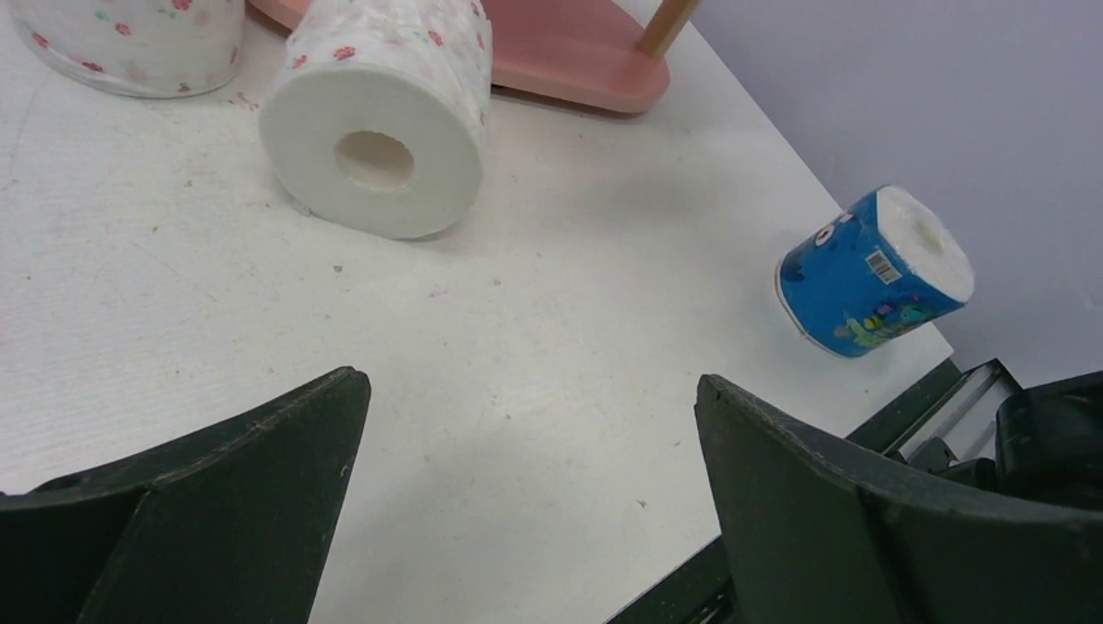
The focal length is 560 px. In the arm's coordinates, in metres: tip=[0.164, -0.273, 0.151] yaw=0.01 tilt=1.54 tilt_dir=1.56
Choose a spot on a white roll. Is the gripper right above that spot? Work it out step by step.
White roll: at (151, 48)
Spot straight below the gripper: (392, 524)
Error right in the picture ≈ -0.171 m
Error up in the picture ≈ 0.202 m
Picture right, in the arm's axes = (cos(yaw), sin(yaw)) = (cos(0.01), sin(0.01)) = (1.000, 0.010)
Picture up, in the arm's axes = (-sin(yaw), cos(yaw)) = (-0.010, 1.000)
Move = error right × picture right + error up × picture up = -0.171 × (1.000, 0.010) + 0.202 × (-0.010, 1.000) = (-0.173, 0.200) m
Goal = tip + move = (0.164, -0.273) + (-0.173, 0.200) = (-0.009, -0.073) m
Distance to move = √((-0.173)² + 0.200²) = 0.264 m
Lined up (within 0.02 m)? 0.264 ≥ 0.02, so no
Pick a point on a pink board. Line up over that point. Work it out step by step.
Pink board: at (569, 57)
Spot straight below the gripper: (392, 524)
Error right in the picture ≈ 0.070 m
Error up in the picture ≈ 0.390 m
Picture right, in the arm's axes = (cos(yaw), sin(yaw)) = (cos(0.01), sin(0.01)) = (1.000, 0.010)
Picture up, in the arm's axes = (-sin(yaw), cos(yaw)) = (-0.010, 1.000)
Move = error right × picture right + error up × picture up = 0.070 × (1.000, 0.010) + 0.390 × (-0.010, 1.000) = (0.066, 0.391) m
Goal = tip + move = (0.164, -0.273) + (0.066, 0.391) = (0.230, 0.118) m
Distance to move = √(0.066² + 0.391²) = 0.397 m
Lined up to begin with (within 0.02 m)? 0.397 ≥ 0.02, so no
